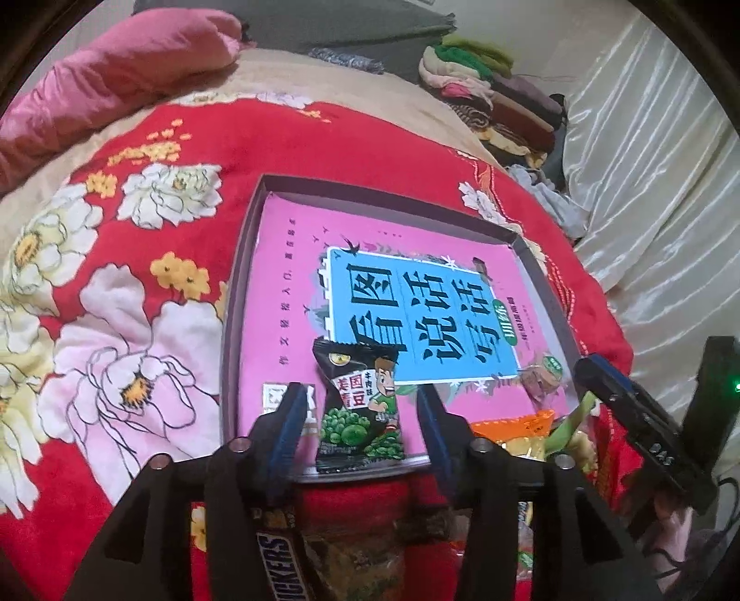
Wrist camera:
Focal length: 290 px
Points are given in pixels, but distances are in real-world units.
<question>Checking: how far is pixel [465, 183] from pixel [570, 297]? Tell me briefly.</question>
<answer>24.9 centimetres</answer>
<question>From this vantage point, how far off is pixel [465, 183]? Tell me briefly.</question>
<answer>41.9 centimetres from the camera.</answer>
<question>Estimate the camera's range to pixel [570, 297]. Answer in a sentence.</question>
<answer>It's roughly 30.6 centimetres from the lens.</answer>
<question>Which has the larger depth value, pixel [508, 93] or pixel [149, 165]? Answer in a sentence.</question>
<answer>Pixel [508, 93] sits farther back.</answer>
